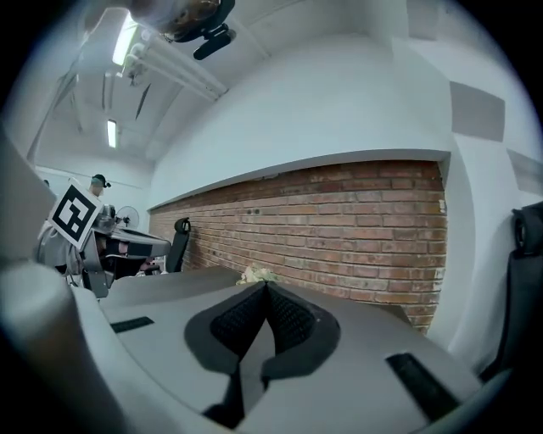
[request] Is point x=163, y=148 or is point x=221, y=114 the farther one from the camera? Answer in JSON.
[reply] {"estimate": "point x=163, y=148"}
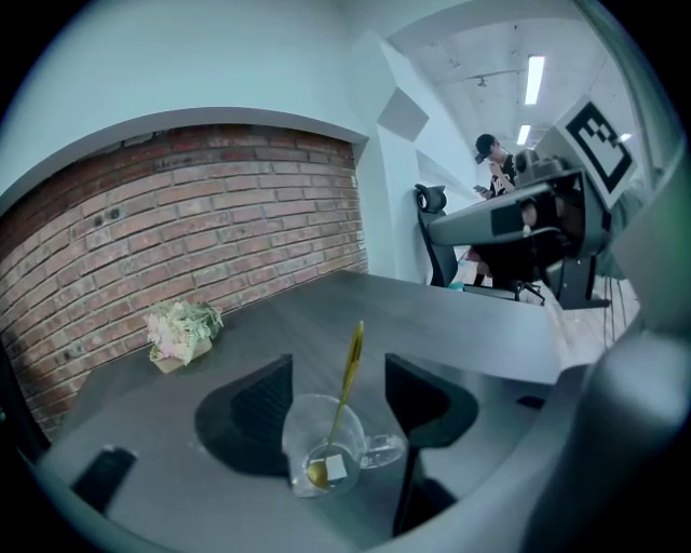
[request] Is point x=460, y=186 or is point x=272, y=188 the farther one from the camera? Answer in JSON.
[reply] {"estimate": "point x=460, y=186"}
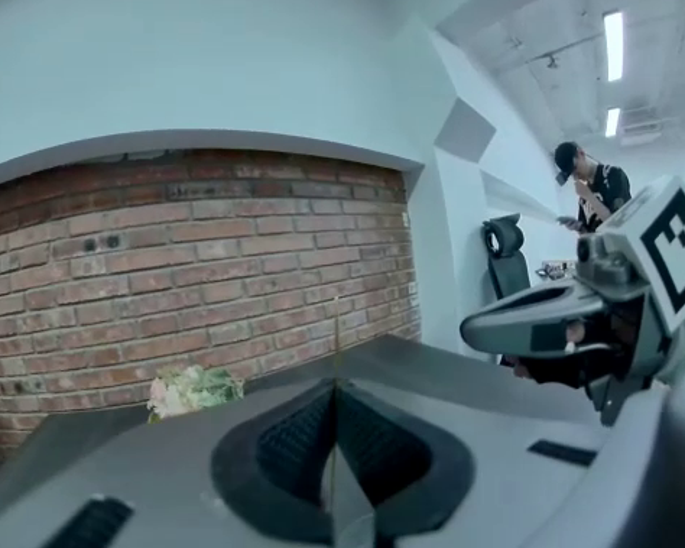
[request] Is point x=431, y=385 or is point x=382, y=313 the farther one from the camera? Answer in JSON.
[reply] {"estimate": "point x=382, y=313"}
